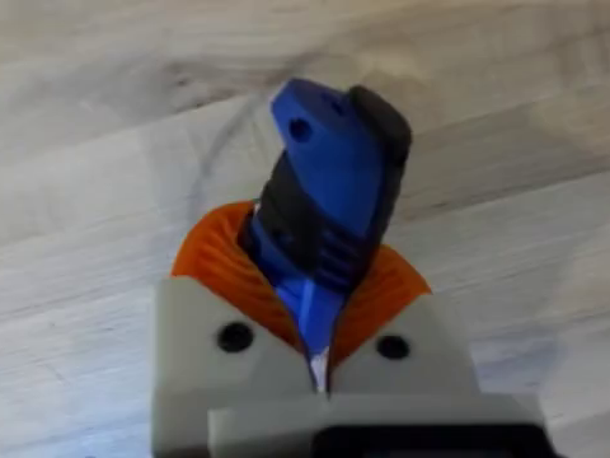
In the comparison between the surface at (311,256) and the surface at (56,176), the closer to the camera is the surface at (311,256).
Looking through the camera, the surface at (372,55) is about 0.248 m away.
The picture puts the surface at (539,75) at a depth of 0.243 m.
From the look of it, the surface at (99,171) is 0.277 m from the camera.
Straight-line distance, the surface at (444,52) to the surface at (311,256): 0.148 m.
